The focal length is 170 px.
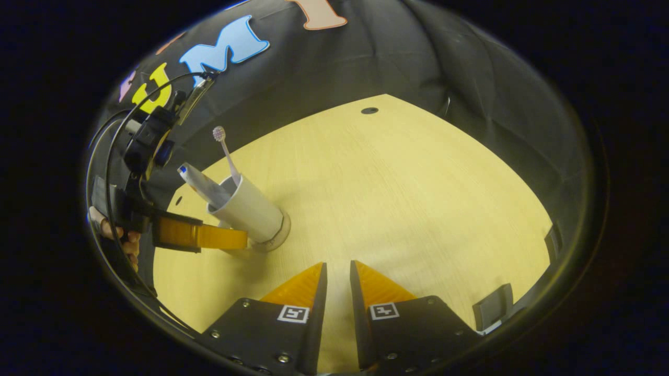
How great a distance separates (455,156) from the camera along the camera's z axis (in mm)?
258

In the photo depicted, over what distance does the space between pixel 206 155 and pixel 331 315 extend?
80.8 cm

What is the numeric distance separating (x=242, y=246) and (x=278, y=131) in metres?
0.523

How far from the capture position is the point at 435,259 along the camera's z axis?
0.551ft

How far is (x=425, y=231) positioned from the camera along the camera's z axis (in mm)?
199

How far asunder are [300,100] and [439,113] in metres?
0.529

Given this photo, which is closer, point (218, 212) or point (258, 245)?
point (218, 212)

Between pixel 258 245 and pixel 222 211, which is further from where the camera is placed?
pixel 258 245

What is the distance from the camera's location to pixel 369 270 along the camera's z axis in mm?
126

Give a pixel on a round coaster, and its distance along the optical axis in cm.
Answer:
[281,233], 25.4 cm

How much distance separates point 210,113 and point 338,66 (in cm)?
51.5

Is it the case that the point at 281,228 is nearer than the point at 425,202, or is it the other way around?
the point at 425,202

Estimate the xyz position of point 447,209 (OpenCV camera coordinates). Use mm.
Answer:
(164, 29, 205)

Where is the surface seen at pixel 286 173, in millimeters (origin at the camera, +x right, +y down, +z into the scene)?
(-112, -50, 376)

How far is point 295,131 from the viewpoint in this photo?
51.5 centimetres

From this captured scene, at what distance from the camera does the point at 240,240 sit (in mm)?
175

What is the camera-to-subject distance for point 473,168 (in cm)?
22.8

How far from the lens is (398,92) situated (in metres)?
0.487
